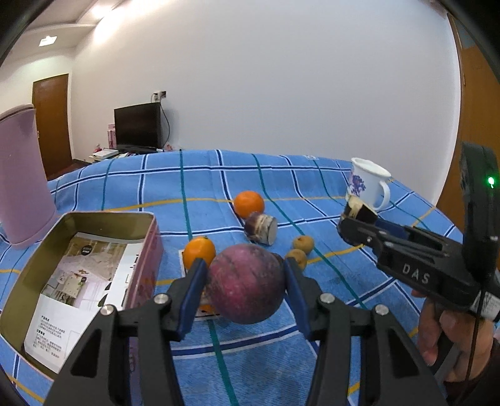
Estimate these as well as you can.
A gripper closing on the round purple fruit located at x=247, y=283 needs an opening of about 4.4 cm.
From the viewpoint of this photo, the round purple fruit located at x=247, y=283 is 9.3 cm away.
